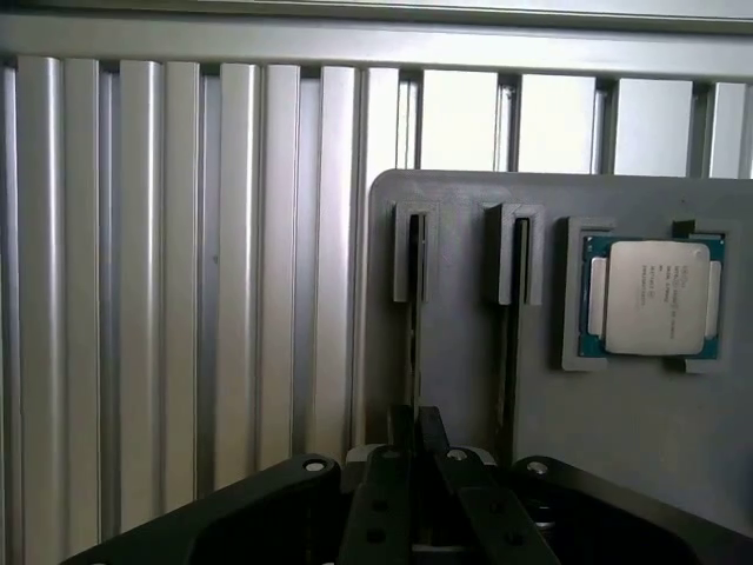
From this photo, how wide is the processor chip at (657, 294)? about 38 millimeters
